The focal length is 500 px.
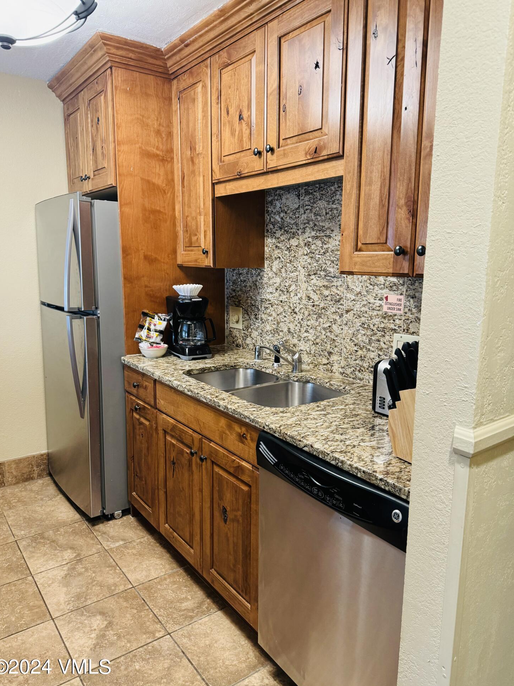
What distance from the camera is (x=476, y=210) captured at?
86 cm

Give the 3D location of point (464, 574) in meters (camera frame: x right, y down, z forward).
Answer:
(0.40, 0.44, 0.96)

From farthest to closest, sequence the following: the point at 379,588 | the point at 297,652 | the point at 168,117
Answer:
the point at 168,117 → the point at 297,652 → the point at 379,588

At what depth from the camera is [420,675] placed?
103 cm

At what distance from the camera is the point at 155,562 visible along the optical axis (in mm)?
2412

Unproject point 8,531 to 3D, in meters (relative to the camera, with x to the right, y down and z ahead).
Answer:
(-1.34, 1.02, 2.69)

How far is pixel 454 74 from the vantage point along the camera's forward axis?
0.87 m

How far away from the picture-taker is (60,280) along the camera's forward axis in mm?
2799

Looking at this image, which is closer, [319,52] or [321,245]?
[319,52]

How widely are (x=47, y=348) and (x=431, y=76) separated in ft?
8.70

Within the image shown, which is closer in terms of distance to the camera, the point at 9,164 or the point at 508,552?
the point at 508,552

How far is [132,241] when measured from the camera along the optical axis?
2.64 meters

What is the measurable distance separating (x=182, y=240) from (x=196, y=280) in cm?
28

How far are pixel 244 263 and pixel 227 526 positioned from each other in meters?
1.29

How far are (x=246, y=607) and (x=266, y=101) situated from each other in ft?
6.38

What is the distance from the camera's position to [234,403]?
1.86 m

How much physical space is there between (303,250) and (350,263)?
73 centimetres

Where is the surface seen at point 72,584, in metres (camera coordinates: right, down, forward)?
(-0.83, 1.09, 2.25)

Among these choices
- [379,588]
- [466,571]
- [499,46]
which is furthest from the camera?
[379,588]

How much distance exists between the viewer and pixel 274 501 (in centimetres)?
163

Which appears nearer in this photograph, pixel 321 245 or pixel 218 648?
pixel 218 648

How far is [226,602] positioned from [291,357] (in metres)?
1.12

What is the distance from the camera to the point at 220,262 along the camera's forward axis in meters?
2.50
